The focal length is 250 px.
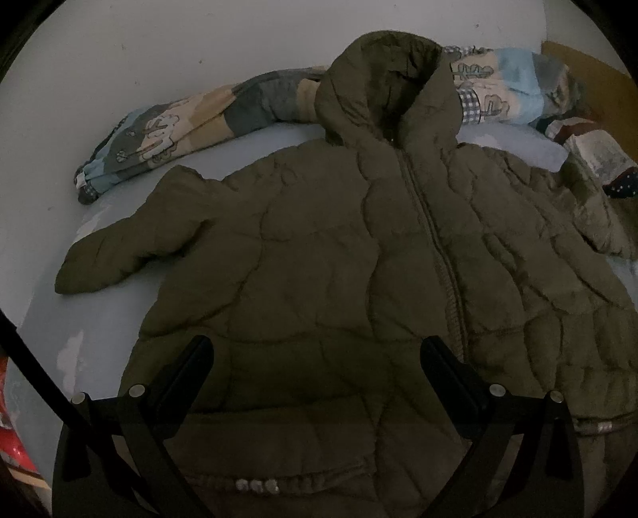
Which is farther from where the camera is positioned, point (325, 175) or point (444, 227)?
point (325, 175)

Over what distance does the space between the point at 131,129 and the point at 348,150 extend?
733 mm

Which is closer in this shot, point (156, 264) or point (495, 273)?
point (495, 273)

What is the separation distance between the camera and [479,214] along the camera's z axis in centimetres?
19.5

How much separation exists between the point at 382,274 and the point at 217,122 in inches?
21.71

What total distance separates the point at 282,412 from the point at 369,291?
0.308 ft

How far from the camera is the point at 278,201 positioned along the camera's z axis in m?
0.248

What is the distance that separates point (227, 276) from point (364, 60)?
38.9 cm

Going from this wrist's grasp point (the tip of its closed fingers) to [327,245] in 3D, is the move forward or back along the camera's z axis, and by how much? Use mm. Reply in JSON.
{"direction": "forward", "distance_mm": 65}

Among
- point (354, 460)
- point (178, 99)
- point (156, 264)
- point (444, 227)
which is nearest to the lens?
point (354, 460)

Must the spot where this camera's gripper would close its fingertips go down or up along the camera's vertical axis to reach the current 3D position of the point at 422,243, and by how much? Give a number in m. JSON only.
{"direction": "up", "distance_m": 0.053}

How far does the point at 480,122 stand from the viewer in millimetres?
426

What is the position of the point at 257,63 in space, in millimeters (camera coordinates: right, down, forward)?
(-241, -804, 710)

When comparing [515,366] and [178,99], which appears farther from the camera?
[178,99]

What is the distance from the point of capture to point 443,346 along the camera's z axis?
89mm

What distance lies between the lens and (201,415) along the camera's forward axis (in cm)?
11.8

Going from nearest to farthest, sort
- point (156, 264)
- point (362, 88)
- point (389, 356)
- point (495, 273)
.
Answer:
point (389, 356), point (495, 273), point (156, 264), point (362, 88)

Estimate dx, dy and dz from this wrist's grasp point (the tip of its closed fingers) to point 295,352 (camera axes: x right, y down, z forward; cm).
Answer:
(-1.3, 1.7, 0.9)

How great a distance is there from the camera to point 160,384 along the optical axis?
0.065 metres

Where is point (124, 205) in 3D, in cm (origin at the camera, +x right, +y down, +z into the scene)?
(-45.3, -14.2, 43.1)

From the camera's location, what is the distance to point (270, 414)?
0.118 m

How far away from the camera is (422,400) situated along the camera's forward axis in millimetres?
111

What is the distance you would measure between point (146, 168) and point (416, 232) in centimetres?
69.6

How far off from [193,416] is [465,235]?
0.805 ft

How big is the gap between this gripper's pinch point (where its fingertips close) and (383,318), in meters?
0.043

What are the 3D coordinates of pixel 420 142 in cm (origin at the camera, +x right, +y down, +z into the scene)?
(14.6, -17.7, 29.7)

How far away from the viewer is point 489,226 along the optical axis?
0.600ft
